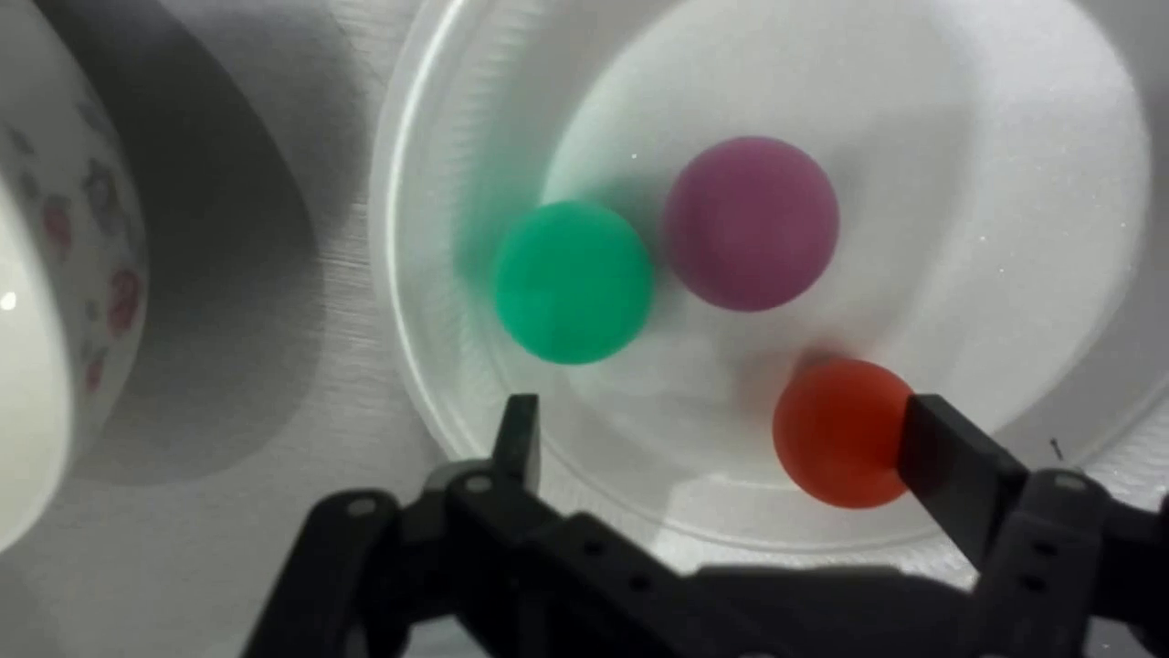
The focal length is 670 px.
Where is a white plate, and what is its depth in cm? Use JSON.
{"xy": [1014, 175], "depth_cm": 17.3}
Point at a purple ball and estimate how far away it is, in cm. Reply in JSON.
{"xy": [753, 224], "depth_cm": 14.2}
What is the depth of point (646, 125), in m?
0.172
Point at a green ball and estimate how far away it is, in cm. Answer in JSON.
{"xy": [574, 281], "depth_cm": 16.0}
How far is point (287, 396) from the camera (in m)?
0.223
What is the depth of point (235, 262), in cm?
20.0
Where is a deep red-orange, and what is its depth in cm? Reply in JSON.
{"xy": [842, 433], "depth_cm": 16.8}
